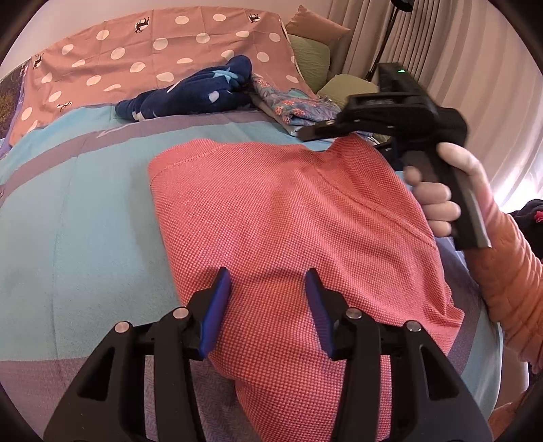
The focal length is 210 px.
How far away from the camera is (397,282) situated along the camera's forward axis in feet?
0.411

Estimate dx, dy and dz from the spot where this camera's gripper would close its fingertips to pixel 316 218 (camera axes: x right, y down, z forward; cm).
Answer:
(3.5, -3.6, 1.8)

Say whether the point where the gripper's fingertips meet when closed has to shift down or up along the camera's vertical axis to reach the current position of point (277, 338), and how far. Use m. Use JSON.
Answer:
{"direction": "down", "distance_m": 0.023}

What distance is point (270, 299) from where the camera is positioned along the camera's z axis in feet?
0.350

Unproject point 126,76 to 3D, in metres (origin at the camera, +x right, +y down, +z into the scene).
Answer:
(-0.541, -0.545, 0.503)

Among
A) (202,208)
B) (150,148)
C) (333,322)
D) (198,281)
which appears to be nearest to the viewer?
(333,322)

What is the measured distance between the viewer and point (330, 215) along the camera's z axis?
0.152 meters

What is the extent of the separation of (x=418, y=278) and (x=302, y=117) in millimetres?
262

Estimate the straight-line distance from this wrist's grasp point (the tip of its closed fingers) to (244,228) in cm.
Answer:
3.4

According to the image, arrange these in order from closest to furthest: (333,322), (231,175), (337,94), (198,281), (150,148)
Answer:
(333,322) < (198,281) < (231,175) < (150,148) < (337,94)

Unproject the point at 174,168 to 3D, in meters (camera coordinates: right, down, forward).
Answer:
(-0.079, -0.044, 0.158)

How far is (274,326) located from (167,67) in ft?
2.964

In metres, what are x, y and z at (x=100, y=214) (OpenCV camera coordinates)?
(-0.147, -0.006, 0.138)

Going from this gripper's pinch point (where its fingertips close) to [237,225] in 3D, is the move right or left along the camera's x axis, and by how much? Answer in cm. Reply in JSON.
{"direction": "left", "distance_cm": 2.0}

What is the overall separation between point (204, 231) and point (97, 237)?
0.096 meters

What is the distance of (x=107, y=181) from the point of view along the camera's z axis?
166 mm

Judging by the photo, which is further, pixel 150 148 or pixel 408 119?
pixel 150 148

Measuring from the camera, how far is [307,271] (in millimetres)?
120

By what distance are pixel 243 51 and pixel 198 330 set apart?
109.4 centimetres

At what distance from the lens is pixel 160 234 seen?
5.52 inches

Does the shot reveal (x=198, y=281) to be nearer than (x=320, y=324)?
No

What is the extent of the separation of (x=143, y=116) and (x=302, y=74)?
3.215 ft

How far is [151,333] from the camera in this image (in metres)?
0.066

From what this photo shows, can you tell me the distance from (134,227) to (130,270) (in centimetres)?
3.8

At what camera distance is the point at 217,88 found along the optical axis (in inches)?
12.32

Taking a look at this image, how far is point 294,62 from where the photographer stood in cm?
88.3

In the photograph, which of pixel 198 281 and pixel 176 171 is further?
pixel 176 171
